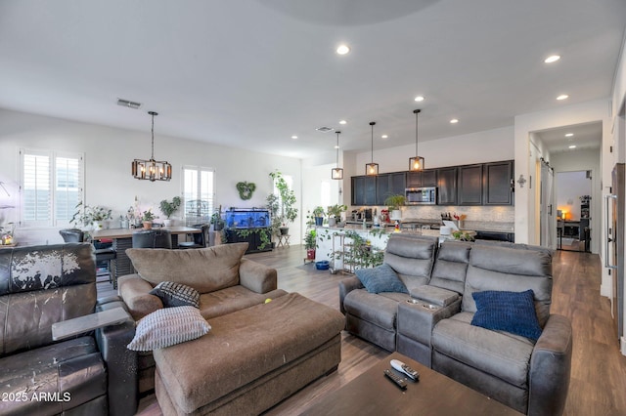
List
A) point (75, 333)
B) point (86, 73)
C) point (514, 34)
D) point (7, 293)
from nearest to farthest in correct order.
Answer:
point (75, 333) < point (7, 293) < point (514, 34) < point (86, 73)

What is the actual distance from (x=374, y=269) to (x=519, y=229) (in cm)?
342

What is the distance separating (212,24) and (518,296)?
3.50m

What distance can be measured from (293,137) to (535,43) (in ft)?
15.6

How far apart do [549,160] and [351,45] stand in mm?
8366

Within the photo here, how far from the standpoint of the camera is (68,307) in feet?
6.76

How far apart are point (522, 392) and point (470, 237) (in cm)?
300

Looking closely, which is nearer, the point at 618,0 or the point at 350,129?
the point at 618,0

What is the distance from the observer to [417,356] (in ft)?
7.58

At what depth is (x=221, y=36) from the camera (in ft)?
8.87

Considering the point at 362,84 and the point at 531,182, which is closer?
the point at 362,84

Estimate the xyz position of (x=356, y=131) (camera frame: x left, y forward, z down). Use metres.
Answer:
(-0.97, 6.16, -1.71)

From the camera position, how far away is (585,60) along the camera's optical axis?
10.2ft

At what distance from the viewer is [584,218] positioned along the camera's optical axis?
8.20m

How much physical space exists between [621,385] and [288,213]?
25.7 ft

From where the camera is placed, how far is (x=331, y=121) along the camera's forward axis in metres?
5.44

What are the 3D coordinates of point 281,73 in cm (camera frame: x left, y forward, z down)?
(40, 346, -168)

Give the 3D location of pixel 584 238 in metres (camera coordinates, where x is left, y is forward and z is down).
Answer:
(-7.83, 8.00, 0.89)

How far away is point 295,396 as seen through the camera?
204cm

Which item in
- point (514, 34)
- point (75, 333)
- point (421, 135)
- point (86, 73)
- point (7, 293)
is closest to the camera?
point (75, 333)

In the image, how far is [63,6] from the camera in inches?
90.3

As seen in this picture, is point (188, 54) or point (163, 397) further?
point (188, 54)

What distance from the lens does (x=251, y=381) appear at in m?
1.74
